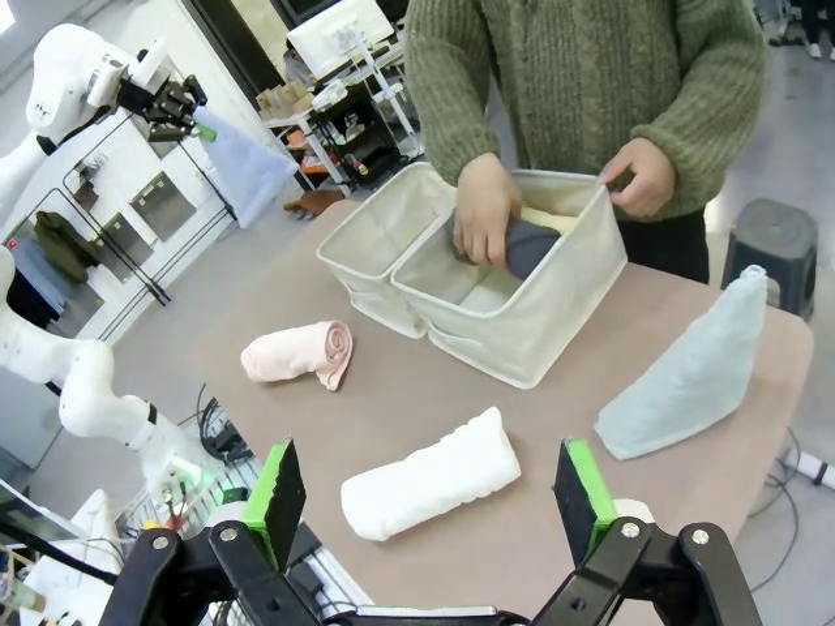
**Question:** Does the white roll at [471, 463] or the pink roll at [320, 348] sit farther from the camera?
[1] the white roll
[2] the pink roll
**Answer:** [2] the pink roll

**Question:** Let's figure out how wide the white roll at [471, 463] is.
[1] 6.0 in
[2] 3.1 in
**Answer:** [2] 3.1 in

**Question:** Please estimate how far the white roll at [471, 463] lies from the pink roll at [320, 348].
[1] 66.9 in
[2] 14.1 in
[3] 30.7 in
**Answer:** [2] 14.1 in

